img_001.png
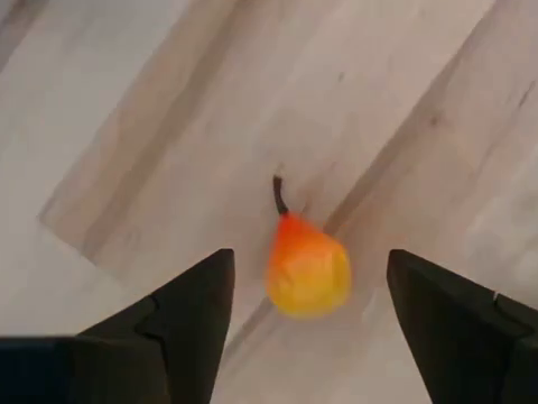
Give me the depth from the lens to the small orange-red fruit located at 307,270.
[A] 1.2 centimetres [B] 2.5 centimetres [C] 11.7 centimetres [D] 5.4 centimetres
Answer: C
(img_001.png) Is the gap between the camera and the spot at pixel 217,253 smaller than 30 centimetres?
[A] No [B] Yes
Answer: B
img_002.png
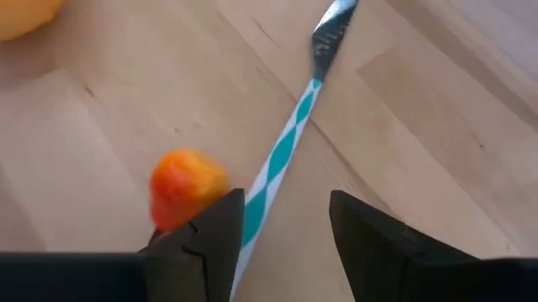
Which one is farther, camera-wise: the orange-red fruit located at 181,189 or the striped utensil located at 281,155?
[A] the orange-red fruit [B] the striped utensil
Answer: B
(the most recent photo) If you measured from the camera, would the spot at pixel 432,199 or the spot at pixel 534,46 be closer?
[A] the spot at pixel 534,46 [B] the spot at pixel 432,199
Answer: B
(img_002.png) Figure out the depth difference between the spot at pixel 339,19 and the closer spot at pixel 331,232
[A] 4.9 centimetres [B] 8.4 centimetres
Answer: A
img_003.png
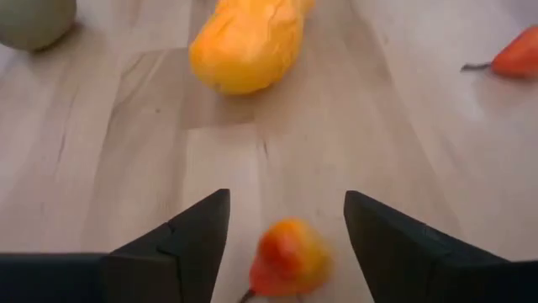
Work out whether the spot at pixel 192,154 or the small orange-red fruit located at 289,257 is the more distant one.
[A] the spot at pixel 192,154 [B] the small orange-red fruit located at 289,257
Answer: A
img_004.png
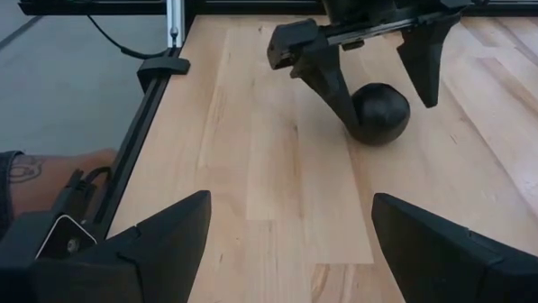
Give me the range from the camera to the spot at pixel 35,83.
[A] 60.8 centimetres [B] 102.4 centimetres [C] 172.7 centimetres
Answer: C
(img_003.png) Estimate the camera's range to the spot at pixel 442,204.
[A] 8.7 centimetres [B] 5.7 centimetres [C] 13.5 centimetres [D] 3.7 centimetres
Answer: C
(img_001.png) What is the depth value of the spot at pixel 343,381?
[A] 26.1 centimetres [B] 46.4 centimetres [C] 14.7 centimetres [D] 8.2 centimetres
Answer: C
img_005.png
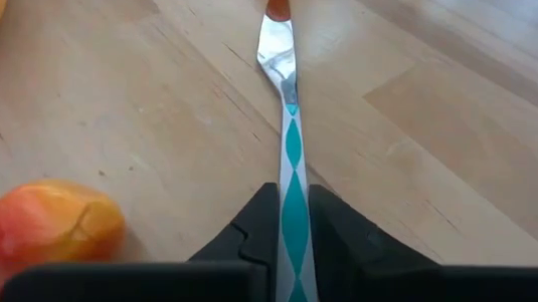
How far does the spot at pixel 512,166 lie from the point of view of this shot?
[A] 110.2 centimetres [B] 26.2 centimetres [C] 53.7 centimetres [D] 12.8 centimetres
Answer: D
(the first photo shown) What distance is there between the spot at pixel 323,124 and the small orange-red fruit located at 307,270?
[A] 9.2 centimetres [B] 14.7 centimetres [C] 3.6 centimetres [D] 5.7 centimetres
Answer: D
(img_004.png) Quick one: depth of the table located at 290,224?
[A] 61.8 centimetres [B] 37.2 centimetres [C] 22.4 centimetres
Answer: C
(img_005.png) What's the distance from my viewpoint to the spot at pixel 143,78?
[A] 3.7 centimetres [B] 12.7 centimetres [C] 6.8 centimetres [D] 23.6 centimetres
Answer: B
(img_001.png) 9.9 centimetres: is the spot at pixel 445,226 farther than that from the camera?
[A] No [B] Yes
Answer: B
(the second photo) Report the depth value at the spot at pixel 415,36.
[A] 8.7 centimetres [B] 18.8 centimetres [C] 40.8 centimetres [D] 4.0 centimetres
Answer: B
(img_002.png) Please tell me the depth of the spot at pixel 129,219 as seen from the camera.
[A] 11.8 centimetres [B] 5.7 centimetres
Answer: A
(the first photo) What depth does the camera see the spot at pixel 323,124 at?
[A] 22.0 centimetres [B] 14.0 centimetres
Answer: B
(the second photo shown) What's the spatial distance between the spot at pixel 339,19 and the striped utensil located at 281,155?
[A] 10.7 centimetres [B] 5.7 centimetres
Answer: A
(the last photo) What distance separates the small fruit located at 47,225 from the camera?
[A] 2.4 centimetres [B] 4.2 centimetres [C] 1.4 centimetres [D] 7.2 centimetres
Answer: D
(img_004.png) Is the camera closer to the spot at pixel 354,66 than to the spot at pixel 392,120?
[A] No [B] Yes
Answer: A
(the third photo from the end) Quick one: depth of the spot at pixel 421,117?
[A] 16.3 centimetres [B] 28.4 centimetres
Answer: A
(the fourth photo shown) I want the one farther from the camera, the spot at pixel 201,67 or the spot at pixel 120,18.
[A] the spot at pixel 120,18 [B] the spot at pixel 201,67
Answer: A
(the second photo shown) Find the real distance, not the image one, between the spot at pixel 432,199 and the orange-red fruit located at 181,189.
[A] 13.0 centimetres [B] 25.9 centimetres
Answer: A
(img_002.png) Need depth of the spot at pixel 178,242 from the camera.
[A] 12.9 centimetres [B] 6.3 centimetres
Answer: B
